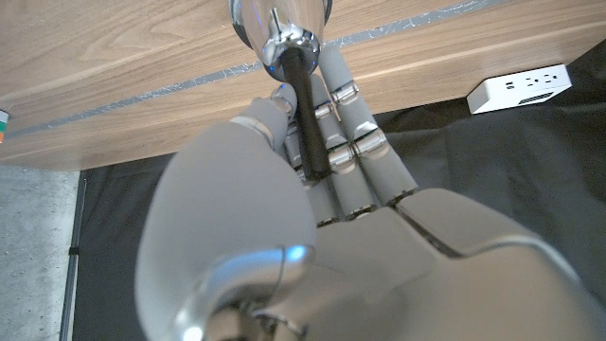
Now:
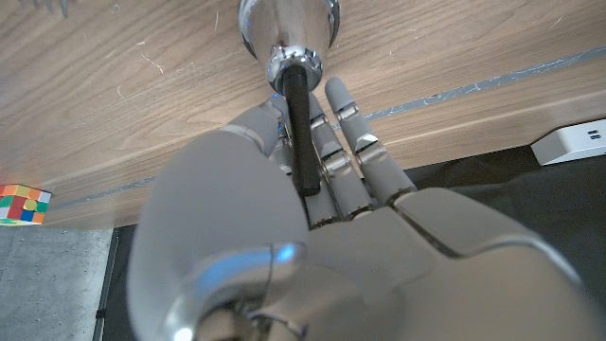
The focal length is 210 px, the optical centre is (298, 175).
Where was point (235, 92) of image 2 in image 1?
[195, 0]
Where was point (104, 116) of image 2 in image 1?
[64, 14]
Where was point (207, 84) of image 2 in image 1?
out of view
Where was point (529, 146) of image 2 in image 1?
[465, 98]
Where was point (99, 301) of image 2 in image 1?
[71, 240]
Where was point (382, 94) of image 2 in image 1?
[331, 20]
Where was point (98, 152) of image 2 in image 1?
[60, 61]
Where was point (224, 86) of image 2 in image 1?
out of view
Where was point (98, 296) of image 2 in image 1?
[69, 235]
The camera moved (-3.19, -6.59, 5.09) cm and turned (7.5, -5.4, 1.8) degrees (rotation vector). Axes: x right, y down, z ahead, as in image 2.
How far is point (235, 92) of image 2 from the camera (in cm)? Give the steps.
In image 1: (195, 0)
Lens distortion: small, but non-square pixels can throw off triangulation
Depth by eye ≈ 22.0 cm
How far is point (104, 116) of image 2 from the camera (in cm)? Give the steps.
In image 1: (64, 14)
Lens distortion: small, but non-square pixels can throw off triangulation
Depth by eye ≈ 23.1 cm
